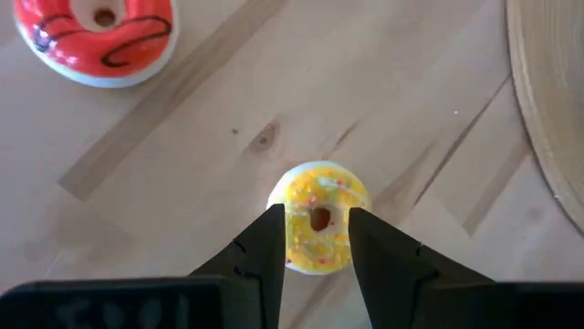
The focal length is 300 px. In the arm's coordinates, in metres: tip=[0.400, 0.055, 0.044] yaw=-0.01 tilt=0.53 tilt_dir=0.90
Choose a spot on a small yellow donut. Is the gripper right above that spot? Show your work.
Small yellow donut: at (318, 224)
Spot straight below the gripper: (298, 212)
Error right in the image ~ 0.011 m
Error up in the image ~ -0.006 m
Image right, in the arm's axes = (cos(yaw), sin(yaw)) = (cos(-0.01), sin(-0.01)) = (1.000, -0.010)
Image up, in the arm's axes = (-sin(yaw), cos(yaw)) = (0.010, 1.000)
Move = error right * image right + error up * image up = 0.011 * (1.000, -0.010) + (-0.006) * (0.010, 1.000) = (0.011, -0.006) m
New position = tip + move = (0.400, 0.055) + (0.011, -0.006) = (0.411, 0.049) m
Distance to move = sqrt(0.011**2 + (-0.006)**2) = 0.013 m
Lined up (within 0.02 m)? 0.013 < 0.02, so yes
